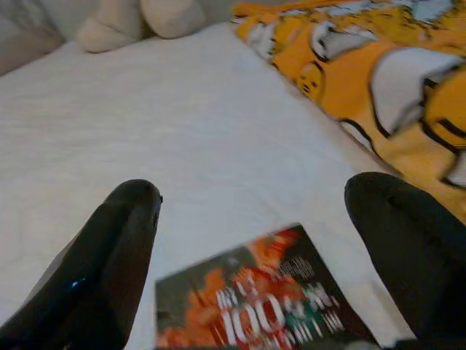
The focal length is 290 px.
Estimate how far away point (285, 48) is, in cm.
59.8
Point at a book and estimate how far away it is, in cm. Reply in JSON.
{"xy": [267, 293], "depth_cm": 21.6}
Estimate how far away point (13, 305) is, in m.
0.275
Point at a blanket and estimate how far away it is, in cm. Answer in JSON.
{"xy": [381, 65], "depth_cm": 33.0}
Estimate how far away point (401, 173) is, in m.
0.285
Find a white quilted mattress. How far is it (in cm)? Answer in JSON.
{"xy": [190, 114], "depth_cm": 52.4}
